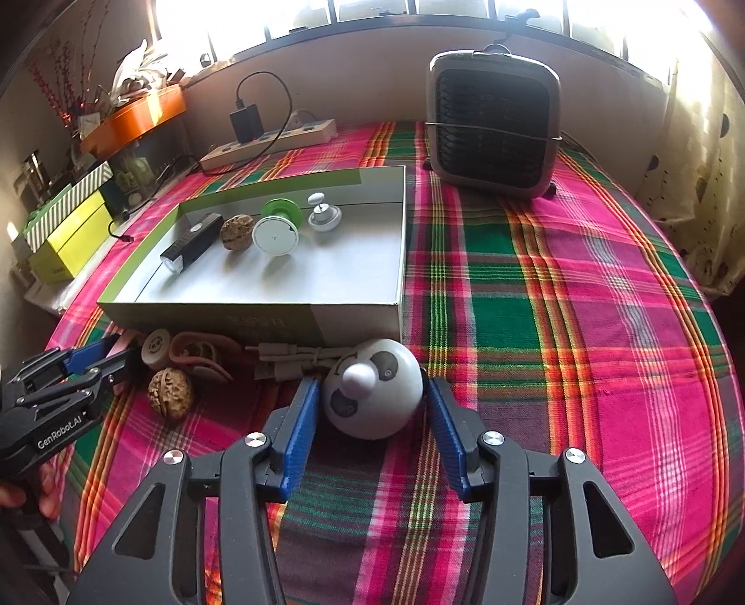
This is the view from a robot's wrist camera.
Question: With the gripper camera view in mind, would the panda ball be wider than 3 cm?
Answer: Yes.

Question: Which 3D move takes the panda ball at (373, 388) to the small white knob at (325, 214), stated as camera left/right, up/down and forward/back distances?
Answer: Left 3.4 cm; up 10.0 cm; forward 9.3 cm.

